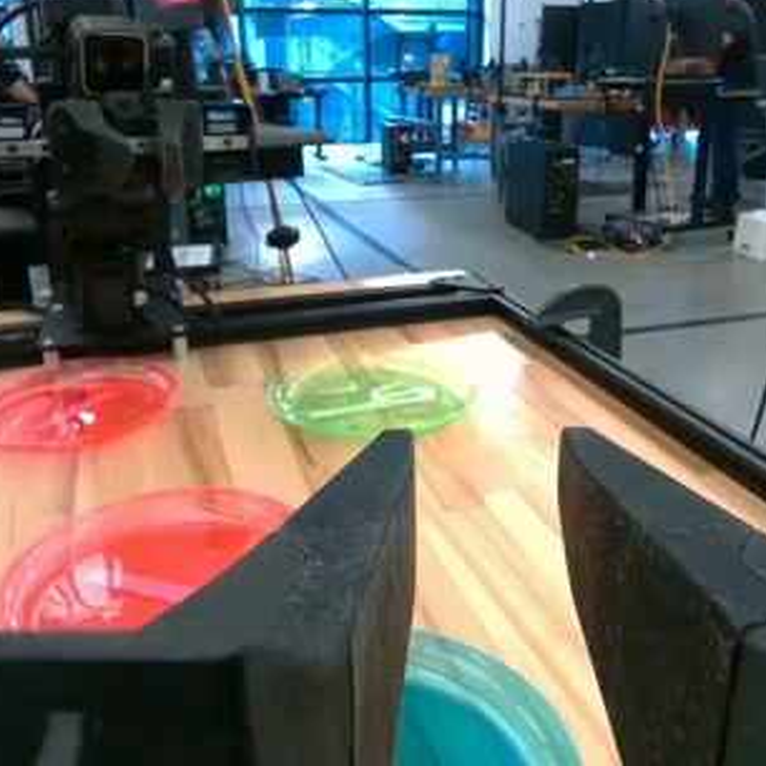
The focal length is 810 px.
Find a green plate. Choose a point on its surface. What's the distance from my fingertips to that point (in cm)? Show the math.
Where the fingertips would meet: pixel (498, 457), depth ≈ 10.9 cm
Green plate: pixel (365, 393), depth ≈ 64.6 cm
Forward = object depth - fingertip depth = 64.6 - 10.9 = 53.7 cm
Right of the fingertips ≈ -5.3 cm
Down from the fingertips ≈ 4.0 cm
Straight-line distance = sqrt(forward^2 + right^2 + down^2) = sqrt(53.7^2 + (-5.3)^2 + 4.0^2) = 54.1 cm
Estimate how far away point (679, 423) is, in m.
0.572
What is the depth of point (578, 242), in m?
4.614
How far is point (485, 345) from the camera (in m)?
0.760
